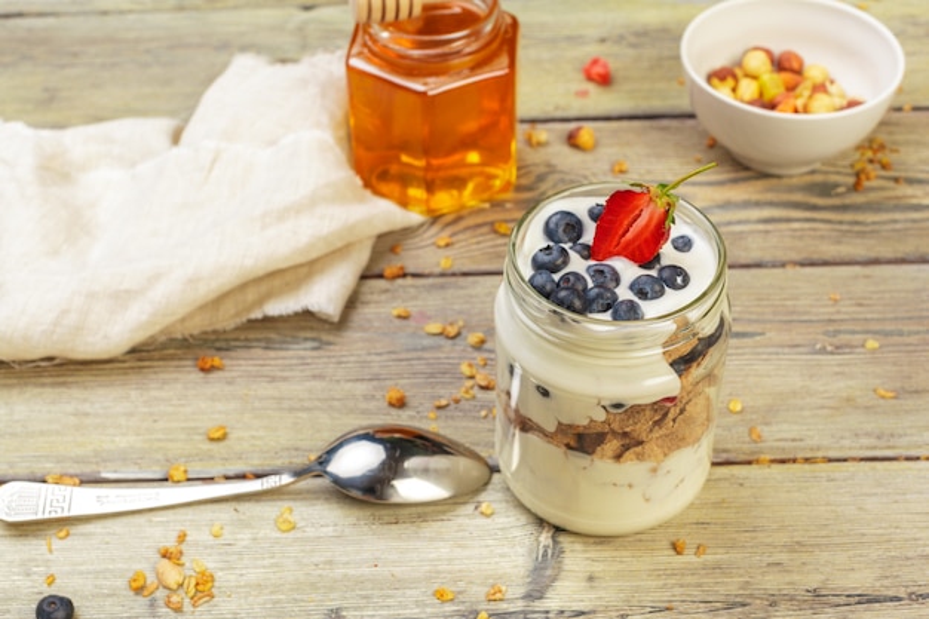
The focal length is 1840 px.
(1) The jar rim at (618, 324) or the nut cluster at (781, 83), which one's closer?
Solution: the jar rim
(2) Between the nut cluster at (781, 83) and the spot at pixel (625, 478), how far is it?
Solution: ~23.2 cm
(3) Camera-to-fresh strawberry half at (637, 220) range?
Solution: ~56.6 cm
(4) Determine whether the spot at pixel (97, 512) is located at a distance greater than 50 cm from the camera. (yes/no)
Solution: yes
